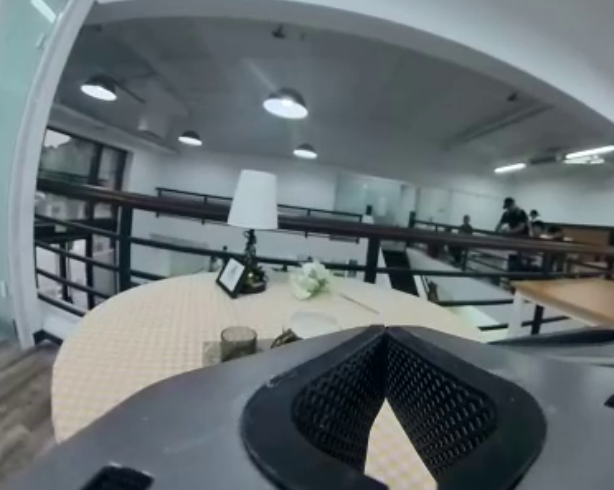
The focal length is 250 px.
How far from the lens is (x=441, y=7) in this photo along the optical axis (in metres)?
0.90

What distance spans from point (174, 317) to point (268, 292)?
29.7cm

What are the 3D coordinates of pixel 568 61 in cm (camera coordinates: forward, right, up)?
(84.5, 184.3, 132.5)

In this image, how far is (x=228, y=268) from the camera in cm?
83.9

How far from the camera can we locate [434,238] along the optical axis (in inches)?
45.71

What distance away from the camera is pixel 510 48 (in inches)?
35.40

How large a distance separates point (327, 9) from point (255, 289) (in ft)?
4.63

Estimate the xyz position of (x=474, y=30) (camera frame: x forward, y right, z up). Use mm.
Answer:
(906, 920, 1274)

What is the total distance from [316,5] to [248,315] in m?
1.48

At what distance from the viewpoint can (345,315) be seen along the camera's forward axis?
691 millimetres

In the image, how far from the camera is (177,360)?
0.45 metres

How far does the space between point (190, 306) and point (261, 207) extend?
0.34 meters

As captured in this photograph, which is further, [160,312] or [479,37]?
[479,37]

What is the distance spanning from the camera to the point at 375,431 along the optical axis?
307mm

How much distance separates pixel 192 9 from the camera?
113.3 cm

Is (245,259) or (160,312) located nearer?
(160,312)

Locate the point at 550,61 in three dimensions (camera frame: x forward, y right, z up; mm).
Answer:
(873, 1604, 1247)

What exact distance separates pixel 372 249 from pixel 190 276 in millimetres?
818

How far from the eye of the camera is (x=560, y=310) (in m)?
0.79

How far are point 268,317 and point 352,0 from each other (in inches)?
60.98
